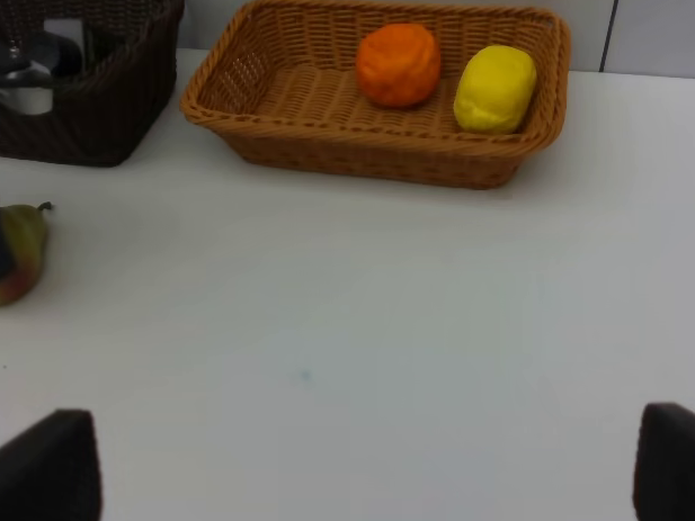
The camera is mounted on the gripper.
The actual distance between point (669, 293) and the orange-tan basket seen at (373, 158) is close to 23.3 centimeters.
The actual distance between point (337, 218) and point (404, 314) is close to 11.2 centimeters.
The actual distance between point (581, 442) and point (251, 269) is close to 25.8 centimeters.
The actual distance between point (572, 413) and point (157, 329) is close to 28.2 centimeters.
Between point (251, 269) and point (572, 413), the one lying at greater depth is point (251, 269).
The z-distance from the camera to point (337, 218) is 54.1 centimeters.
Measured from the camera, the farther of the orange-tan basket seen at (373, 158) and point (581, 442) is the orange-tan basket seen at (373, 158).
